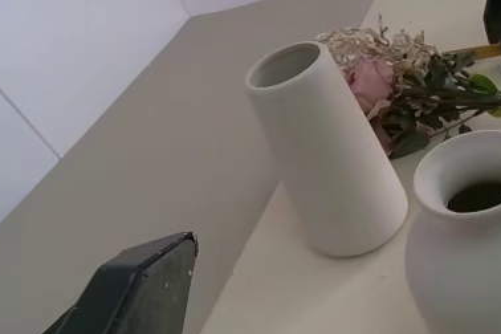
Query: To grasp the tall cylinder vase at (339, 179), what opening width is needed?
Result: approx. 2.5 inches
Query: Before I go further, how long is the tall cylinder vase at (339, 179)?
Result: approx. 5.8 inches
